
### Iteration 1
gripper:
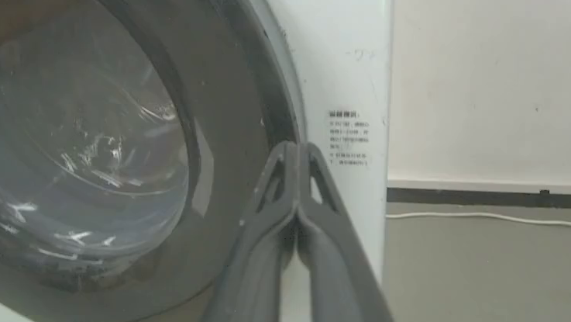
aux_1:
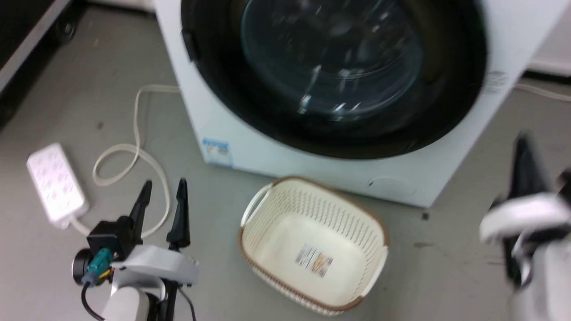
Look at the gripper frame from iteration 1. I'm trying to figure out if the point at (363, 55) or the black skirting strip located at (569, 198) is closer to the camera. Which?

the point at (363, 55)


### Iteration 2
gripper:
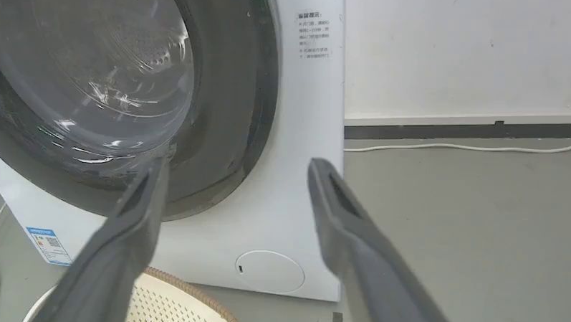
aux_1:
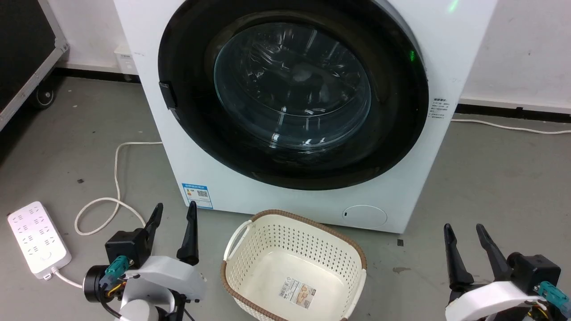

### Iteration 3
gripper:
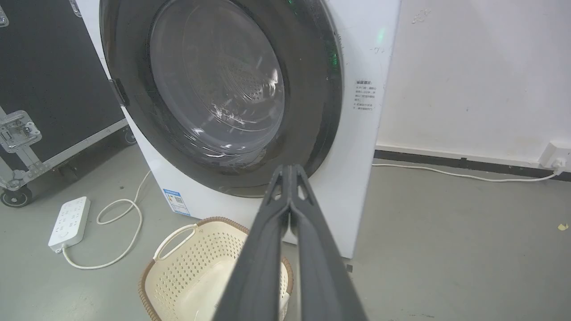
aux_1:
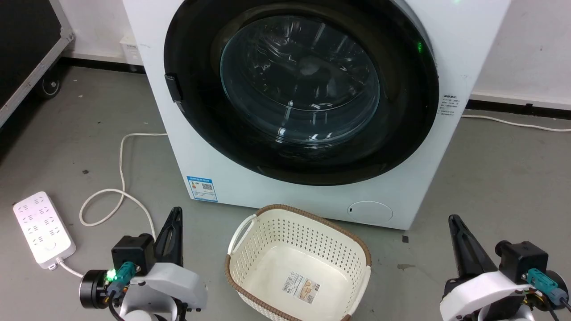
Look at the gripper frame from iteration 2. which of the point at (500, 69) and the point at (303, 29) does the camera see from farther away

the point at (500, 69)

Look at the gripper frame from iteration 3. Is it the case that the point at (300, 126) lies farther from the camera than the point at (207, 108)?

nope

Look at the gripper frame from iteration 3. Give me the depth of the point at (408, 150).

approx. 91.7 cm

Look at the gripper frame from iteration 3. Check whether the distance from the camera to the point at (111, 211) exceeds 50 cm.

yep

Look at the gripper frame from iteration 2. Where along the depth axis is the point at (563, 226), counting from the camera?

approx. 75.3 cm

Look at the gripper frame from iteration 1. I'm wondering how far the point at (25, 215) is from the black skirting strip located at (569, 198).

approx. 103.5 cm

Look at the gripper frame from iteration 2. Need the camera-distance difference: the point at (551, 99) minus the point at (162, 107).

approx. 46.4 cm

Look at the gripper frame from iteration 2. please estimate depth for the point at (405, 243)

approx. 74.6 cm

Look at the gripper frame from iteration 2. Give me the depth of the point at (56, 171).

approx. 47.2 cm

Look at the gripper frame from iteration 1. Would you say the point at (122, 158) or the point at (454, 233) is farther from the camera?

the point at (454, 233)

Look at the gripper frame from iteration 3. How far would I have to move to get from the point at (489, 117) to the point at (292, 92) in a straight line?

approx. 83.5 cm

